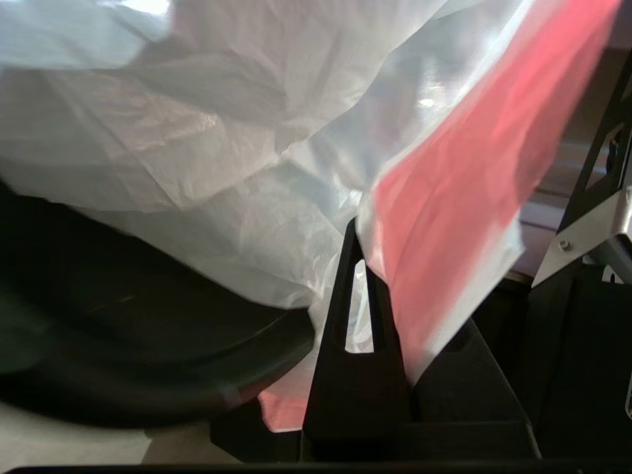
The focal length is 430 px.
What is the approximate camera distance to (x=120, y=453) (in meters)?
0.48

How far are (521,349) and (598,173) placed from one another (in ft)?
0.60

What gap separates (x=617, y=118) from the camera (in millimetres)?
393

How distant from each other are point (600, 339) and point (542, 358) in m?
0.05

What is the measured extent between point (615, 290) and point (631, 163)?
125 mm

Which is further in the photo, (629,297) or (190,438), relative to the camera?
(190,438)

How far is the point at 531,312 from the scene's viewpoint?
0.38 m

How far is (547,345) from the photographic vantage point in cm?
34.9

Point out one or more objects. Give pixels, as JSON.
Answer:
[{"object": "pink band", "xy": [449, 216]}]

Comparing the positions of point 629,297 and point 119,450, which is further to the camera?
point 119,450

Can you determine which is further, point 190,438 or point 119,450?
point 190,438

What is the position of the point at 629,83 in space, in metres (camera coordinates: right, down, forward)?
(0.311, -0.153, 0.402)

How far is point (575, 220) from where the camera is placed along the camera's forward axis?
38.1cm

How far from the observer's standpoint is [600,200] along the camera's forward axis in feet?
1.21

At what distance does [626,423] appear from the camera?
295 millimetres

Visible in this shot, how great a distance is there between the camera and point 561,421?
1.038 feet

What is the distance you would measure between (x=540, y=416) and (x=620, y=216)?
18.3cm

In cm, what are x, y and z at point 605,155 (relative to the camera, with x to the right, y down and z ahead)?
(27.5, -7.7, 38.6)
